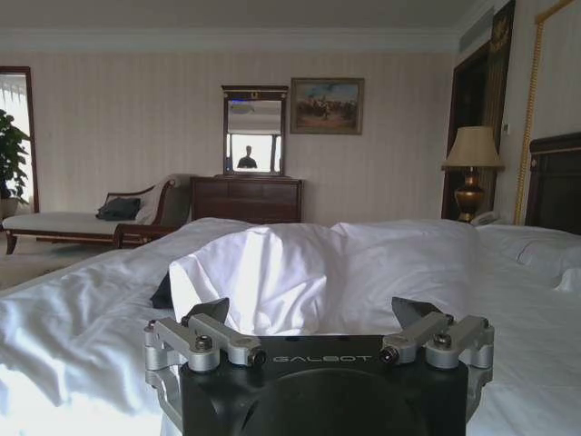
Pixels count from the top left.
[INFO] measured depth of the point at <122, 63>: 4.13 meters
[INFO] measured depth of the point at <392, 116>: 3.96 meters
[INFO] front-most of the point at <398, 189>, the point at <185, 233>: the point at <185, 233>
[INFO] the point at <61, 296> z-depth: 0.87 meters
